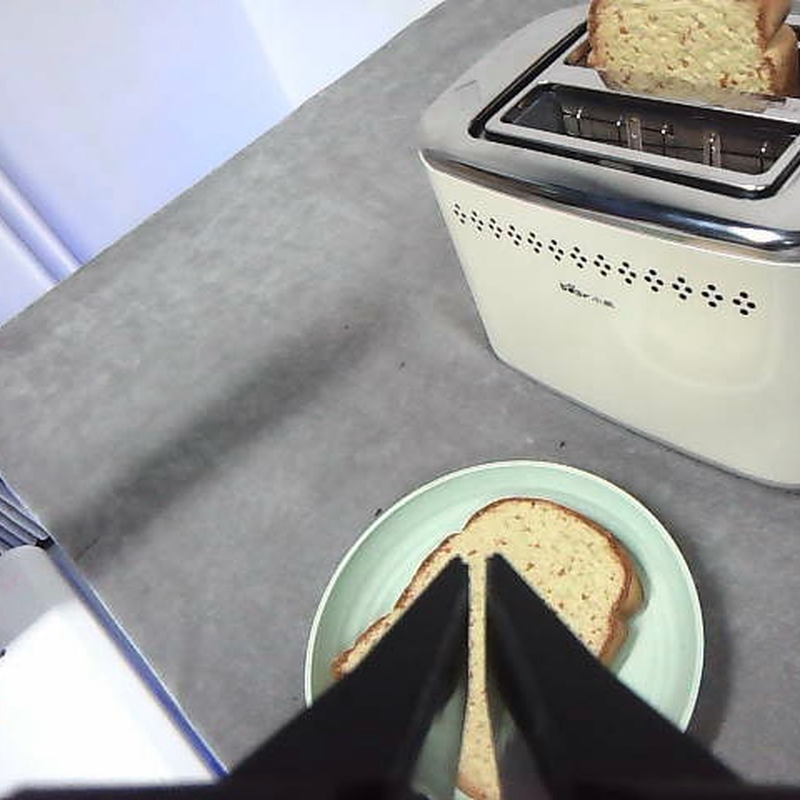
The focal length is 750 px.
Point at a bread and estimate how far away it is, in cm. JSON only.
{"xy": [669, 49], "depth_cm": 36.4}
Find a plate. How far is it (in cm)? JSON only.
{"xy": [662, 657], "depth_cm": 36.2}
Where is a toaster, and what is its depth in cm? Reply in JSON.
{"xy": [720, 274], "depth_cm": 29.9}
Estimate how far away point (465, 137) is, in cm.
37.3
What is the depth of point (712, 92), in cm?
35.3
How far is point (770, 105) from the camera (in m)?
0.329
